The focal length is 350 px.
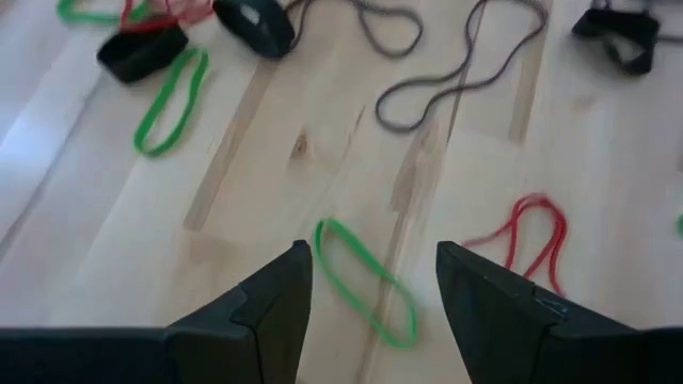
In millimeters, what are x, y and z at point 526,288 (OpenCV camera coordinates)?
(39, 20, 73)

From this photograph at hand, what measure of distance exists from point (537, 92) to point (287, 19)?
16.2 cm

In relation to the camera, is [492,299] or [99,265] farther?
[99,265]

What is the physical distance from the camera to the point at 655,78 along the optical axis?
0.22 metres

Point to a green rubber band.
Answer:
(365, 281)

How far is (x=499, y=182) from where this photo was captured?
0.20 metres

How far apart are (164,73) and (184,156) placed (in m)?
0.06

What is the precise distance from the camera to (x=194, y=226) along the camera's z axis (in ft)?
0.64

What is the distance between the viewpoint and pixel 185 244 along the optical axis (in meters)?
0.19

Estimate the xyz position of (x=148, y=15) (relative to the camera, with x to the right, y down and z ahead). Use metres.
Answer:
(-0.123, -0.113, 0.216)

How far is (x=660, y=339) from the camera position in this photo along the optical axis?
1.54 inches

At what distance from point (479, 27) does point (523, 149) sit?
91 mm

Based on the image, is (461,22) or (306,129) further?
(461,22)

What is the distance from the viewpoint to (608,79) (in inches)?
8.58

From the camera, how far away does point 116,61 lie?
20.7 cm

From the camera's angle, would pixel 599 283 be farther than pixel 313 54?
No

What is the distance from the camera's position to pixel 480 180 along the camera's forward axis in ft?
0.66

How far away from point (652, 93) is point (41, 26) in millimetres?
406
